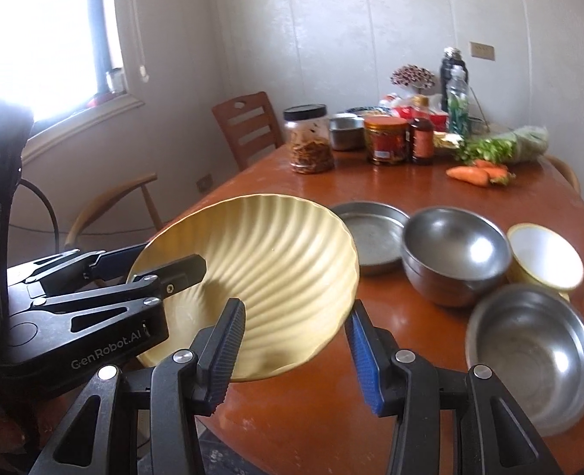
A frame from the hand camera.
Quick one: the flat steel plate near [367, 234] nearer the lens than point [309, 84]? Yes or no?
Yes.

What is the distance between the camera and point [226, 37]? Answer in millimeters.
That's 1204 millimeters.

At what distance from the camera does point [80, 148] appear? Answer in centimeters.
I'd estimate 73 centimeters.

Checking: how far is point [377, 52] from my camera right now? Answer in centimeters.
Roughly 99 centimeters.

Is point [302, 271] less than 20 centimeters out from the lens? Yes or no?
Yes.

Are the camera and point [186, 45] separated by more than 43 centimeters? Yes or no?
Yes.

